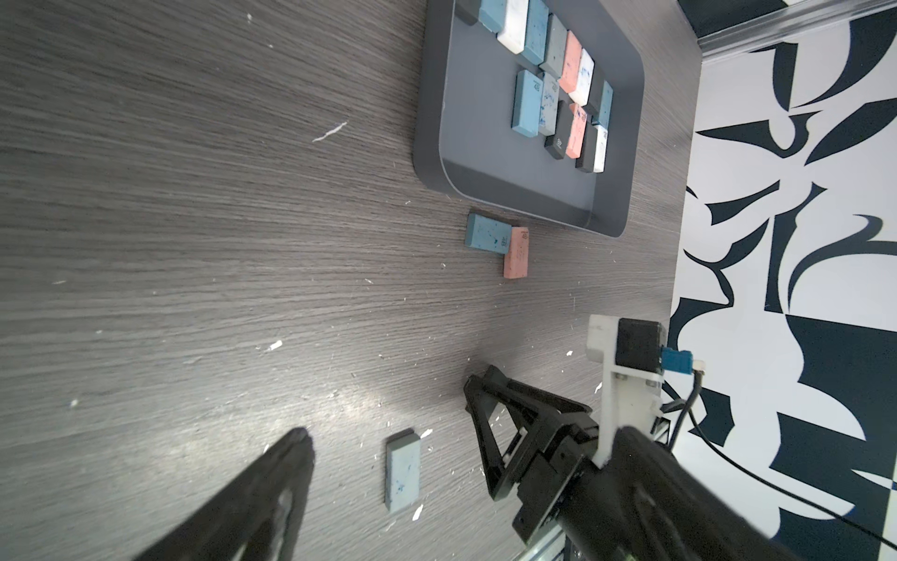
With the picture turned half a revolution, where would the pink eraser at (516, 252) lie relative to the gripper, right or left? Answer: left
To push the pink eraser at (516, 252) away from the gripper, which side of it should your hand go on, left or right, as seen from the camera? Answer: left
